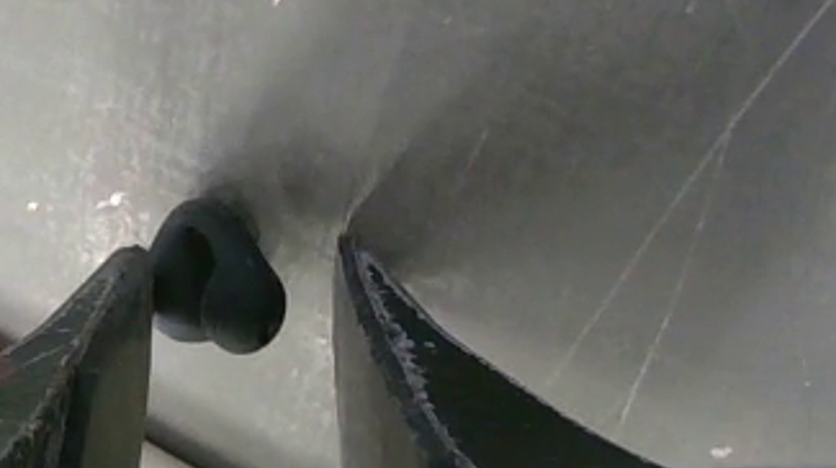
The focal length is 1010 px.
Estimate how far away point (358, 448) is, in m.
0.111
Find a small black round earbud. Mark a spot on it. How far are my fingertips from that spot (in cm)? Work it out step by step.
Where the fingertips would meet: pixel (244, 263), depth ≈ 14.9 cm
Small black round earbud: pixel (222, 297), depth ≈ 15.0 cm
Ahead = object depth - fingertip depth = 15.0 - 14.9 = 0.1 cm
Right of the fingertips ≈ -0.3 cm
Down from the fingertips ≈ 0.5 cm
Straight-line distance = sqrt(ahead^2 + right^2 + down^2) = sqrt(0.1^2 + (-0.3)^2 + 0.5^2) = 0.6 cm
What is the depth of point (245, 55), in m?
0.138
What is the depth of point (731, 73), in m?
0.109
